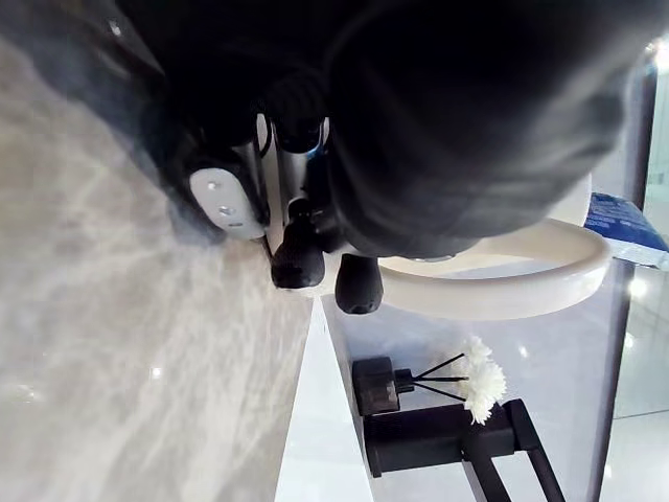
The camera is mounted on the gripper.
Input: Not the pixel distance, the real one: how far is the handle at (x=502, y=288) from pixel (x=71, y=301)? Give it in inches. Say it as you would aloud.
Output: Six inches.
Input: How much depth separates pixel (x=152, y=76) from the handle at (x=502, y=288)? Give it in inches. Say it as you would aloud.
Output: Two inches.
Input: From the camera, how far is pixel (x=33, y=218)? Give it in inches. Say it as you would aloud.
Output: Three inches.
